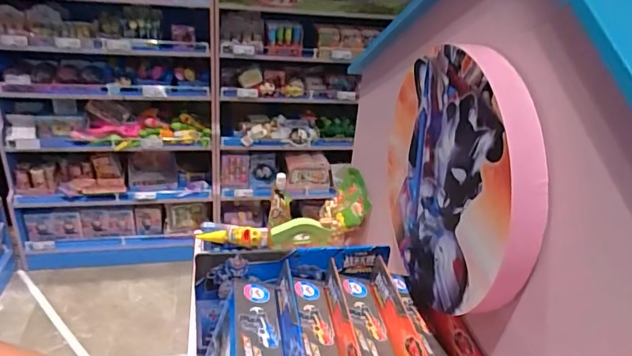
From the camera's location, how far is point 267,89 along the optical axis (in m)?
2.114

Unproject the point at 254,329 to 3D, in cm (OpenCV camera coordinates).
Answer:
(-7.4, 18.2, 55.9)

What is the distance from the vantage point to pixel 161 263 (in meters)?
2.357

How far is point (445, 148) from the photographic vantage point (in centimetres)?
49.6

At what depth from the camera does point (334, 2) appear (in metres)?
1.803

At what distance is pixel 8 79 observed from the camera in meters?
1.937

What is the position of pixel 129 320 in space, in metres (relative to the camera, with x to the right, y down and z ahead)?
(-0.812, 0.620, 2.029)

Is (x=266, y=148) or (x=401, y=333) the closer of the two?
(x=401, y=333)

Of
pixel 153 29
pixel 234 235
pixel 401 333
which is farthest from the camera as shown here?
pixel 153 29

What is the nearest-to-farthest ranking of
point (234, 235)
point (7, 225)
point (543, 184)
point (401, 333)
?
point (543, 184), point (401, 333), point (234, 235), point (7, 225)

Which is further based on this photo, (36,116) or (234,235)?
(36,116)

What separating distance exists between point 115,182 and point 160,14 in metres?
0.792

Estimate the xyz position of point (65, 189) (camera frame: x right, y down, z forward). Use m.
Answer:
(-1.129, 0.053, 2.104)

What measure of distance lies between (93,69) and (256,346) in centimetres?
186.5

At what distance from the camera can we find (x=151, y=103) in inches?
85.06

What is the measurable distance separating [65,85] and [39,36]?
0.220 meters

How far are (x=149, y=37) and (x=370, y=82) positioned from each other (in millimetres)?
1480

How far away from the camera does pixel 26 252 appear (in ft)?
7.201

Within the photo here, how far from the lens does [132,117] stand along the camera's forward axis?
2292 mm

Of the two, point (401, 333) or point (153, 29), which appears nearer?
point (401, 333)

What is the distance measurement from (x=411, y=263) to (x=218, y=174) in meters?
1.880

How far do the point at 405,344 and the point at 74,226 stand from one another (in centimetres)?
214.6

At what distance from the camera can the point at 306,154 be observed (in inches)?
88.69
